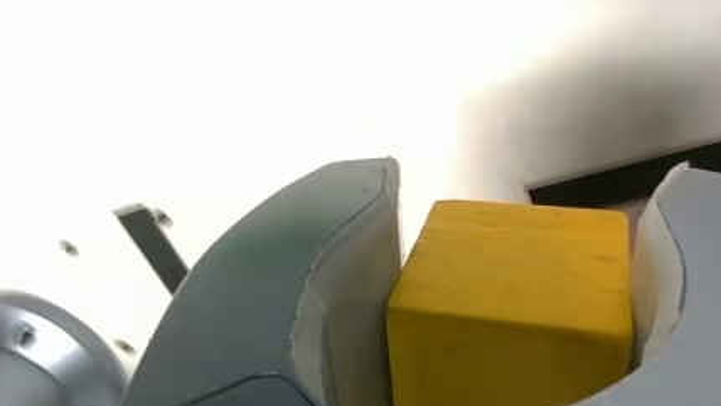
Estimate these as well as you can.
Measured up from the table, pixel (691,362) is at 17.7 centimeters.
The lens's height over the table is 23.3 centimeters.
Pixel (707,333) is 17.2 centimeters above the table.
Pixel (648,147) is 0.0 centimeters above the table.
